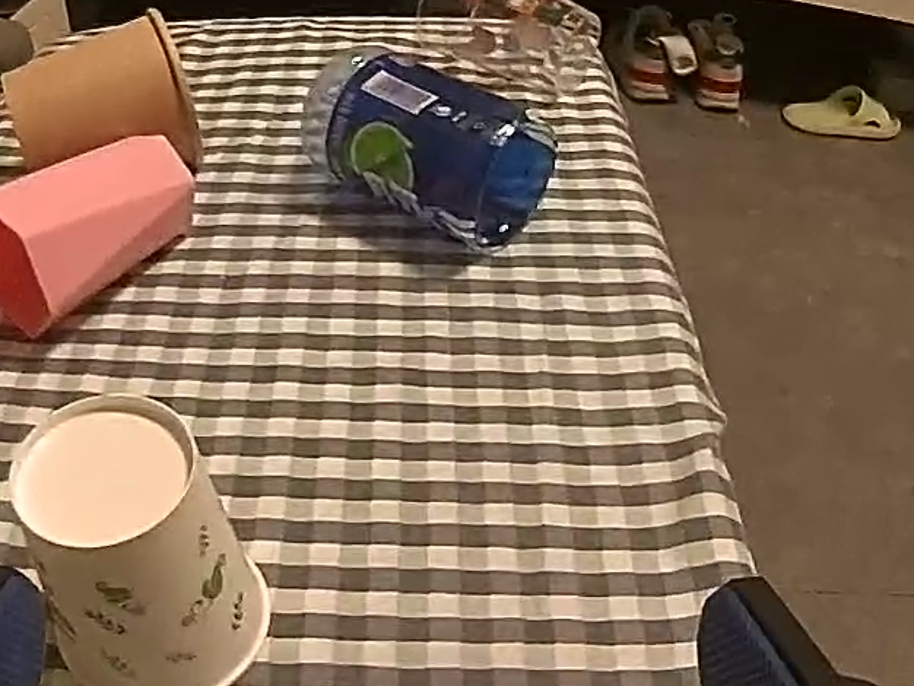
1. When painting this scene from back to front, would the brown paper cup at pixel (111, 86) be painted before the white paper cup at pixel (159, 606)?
Yes.
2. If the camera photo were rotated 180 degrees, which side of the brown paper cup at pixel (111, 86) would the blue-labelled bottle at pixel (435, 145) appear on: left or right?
Left.
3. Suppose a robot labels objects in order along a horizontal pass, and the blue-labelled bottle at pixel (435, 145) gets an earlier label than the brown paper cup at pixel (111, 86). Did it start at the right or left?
Right.
